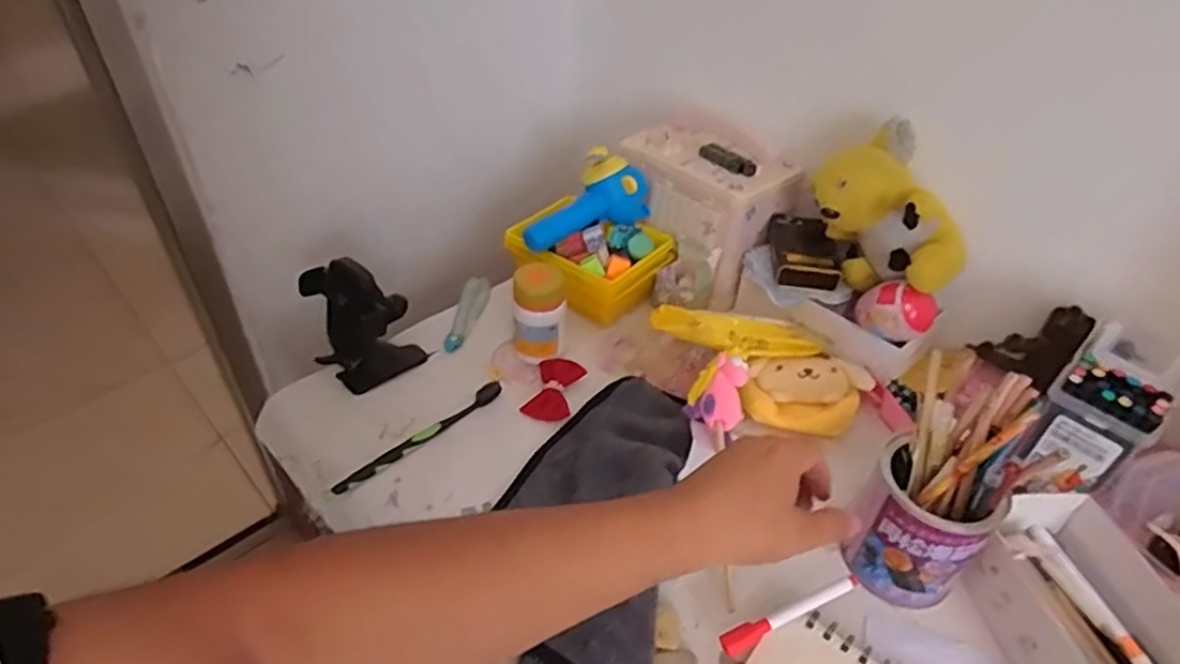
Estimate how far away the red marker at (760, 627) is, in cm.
46.5
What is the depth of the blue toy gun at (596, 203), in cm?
70.7
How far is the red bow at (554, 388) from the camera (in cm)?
63.5
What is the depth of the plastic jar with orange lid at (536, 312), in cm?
64.9
